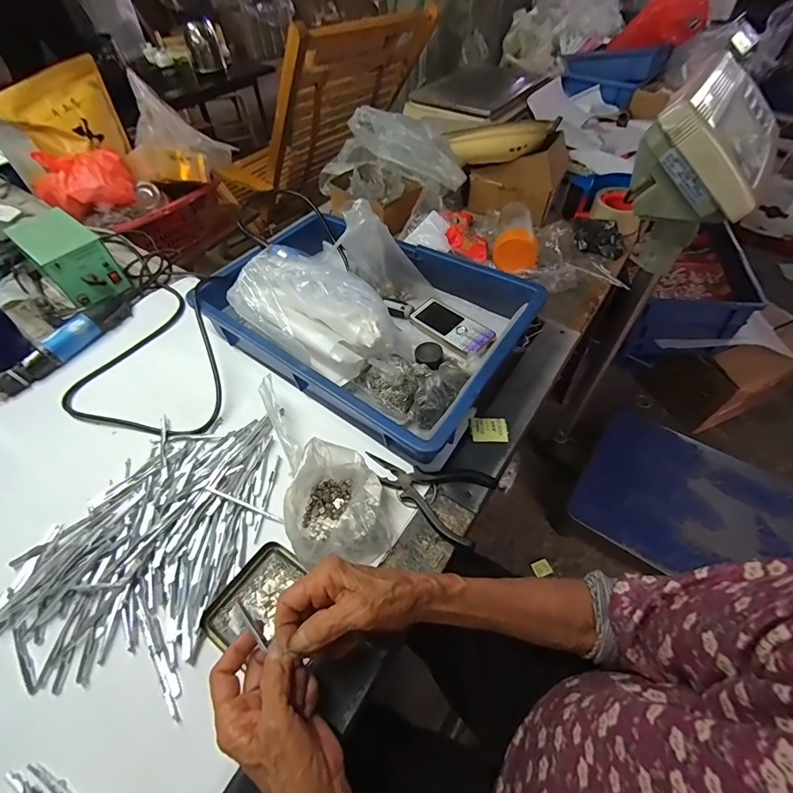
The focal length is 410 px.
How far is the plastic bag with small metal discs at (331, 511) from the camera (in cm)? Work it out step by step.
Edges: (313, 437), (313, 566)
Physical size parallel to the image plane: about 13.4 cm
Apparent size = 566 - 437 = 129 px
Distance = focal length * physical size / apparent size = 410 * 13.4 / 129 = 42.6 cm
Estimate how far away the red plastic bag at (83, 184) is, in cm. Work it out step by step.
Edges: (34, 184), (135, 184)
Physical size parallel to the image plane: about 20.1 cm
Apparent size = 135 - 34 = 101 px
Distance = focal length * physical size / apparent size = 410 * 20.1 / 101 = 81.6 cm
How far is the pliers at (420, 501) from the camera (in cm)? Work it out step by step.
Edges: (366, 453), (472, 547)
Physical size parallel to the image plane: about 15.8 cm
Apparent size = sqrt((472 - 366)^2 + (547 - 453)^2) = 142 px
Distance = focal length * physical size / apparent size = 410 * 15.8 / 142 = 45.6 cm
